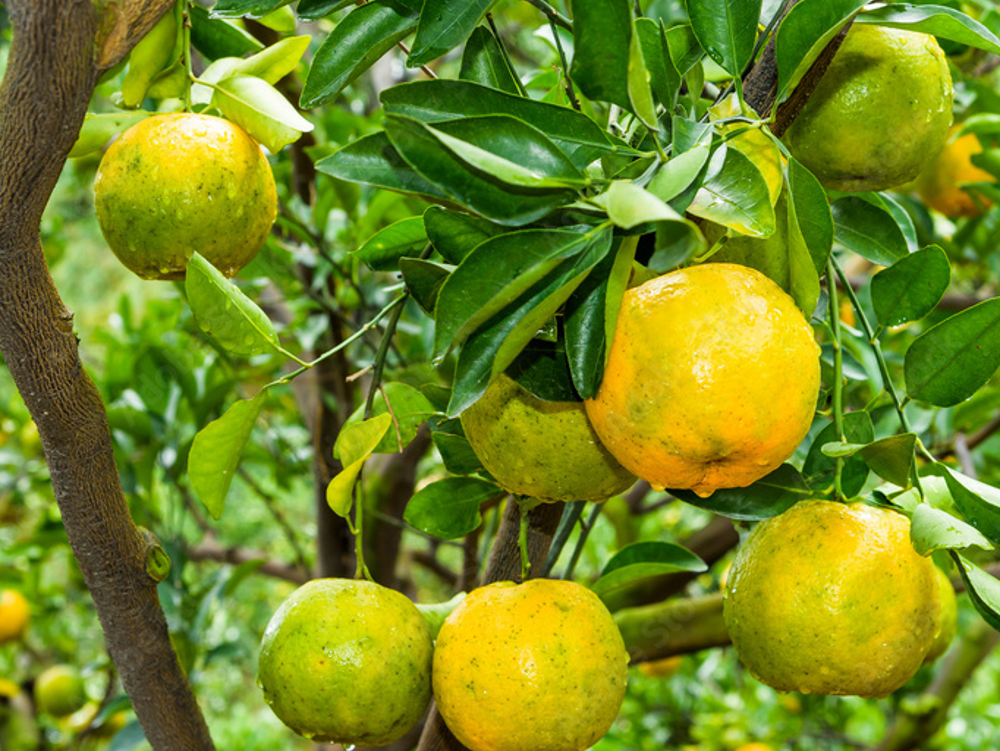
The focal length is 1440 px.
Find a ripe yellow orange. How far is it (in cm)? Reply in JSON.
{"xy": [707, 380], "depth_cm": 43.3}
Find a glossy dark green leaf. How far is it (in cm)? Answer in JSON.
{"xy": [499, 103], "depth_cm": 44.4}
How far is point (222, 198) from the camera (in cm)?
50.7
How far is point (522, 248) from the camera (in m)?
0.418
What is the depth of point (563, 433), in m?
0.486
